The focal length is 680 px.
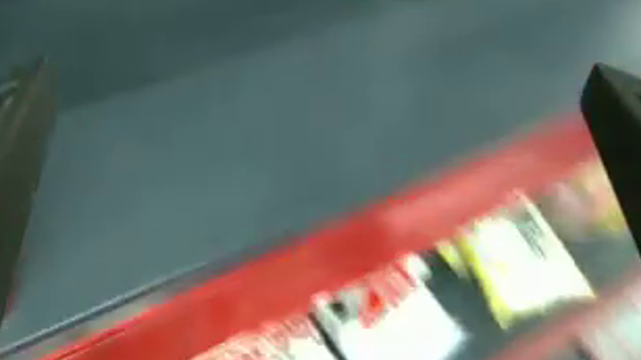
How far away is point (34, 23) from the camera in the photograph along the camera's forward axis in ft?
1.508

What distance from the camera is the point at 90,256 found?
33.5 cm

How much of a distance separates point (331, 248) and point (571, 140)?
171 millimetres

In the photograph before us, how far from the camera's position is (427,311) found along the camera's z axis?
30.91 inches

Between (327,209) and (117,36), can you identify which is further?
(117,36)

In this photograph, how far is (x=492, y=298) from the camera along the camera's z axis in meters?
0.822

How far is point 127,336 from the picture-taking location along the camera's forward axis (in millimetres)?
315

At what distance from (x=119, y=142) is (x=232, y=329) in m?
0.129

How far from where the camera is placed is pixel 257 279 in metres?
0.340

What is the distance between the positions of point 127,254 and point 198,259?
3.5 centimetres

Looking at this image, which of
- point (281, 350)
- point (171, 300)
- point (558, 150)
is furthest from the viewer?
point (281, 350)

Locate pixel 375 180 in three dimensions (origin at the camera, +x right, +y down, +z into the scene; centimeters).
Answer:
(3.0, 0.0, 38.2)

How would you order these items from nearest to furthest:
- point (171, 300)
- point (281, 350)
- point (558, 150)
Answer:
1. point (171, 300)
2. point (558, 150)
3. point (281, 350)

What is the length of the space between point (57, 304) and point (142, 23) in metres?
0.226

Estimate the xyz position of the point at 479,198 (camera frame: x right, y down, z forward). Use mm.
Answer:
(91, 10, 401)

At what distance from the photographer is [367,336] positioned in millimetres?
750

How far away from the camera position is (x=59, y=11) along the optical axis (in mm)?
472

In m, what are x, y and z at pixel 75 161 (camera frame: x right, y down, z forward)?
(-0.139, -0.010, 0.378)

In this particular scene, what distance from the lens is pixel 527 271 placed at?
837 millimetres

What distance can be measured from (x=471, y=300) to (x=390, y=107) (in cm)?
46.4

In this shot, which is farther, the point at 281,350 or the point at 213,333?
the point at 281,350

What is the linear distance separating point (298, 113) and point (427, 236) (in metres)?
0.105

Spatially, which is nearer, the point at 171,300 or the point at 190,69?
the point at 171,300
